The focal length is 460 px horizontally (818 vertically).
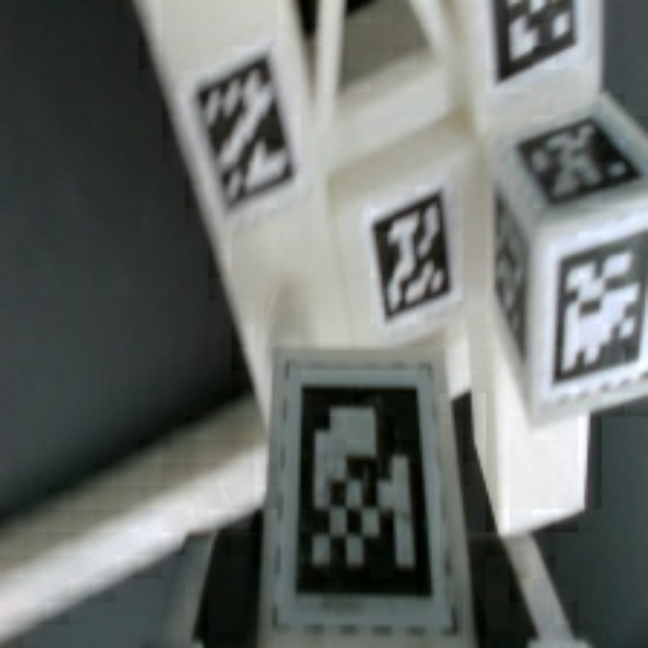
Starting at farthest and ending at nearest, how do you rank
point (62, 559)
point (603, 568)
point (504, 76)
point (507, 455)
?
point (603, 568), point (62, 559), point (507, 455), point (504, 76)

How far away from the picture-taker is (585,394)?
10.6cm

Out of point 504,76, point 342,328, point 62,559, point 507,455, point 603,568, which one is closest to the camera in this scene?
point 504,76

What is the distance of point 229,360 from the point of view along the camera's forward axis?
0.849ft

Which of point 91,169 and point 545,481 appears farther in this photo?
point 91,169

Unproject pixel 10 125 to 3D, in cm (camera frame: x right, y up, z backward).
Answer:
(-14.5, 5.0, -20.8)

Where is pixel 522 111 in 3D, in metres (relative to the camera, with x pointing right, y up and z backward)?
(0.048, 0.029, -0.114)

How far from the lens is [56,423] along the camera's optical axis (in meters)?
0.268

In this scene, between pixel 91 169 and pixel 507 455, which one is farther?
pixel 91 169

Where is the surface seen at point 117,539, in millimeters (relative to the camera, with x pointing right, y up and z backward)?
(-122, -72, -266)

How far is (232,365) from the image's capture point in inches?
10.25

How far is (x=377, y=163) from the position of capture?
12.5cm

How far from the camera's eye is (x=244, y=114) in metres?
0.113

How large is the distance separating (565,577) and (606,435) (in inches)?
3.20

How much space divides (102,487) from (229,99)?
0.218m

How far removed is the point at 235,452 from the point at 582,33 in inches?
7.82

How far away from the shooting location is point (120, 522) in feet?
0.866

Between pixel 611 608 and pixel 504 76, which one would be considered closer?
pixel 504 76

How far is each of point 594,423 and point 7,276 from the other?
34.3 cm

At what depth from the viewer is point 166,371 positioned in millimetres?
259

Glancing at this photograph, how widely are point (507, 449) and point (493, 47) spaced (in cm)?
8.0

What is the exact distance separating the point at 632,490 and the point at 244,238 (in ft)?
1.023

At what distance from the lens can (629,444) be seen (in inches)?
11.84
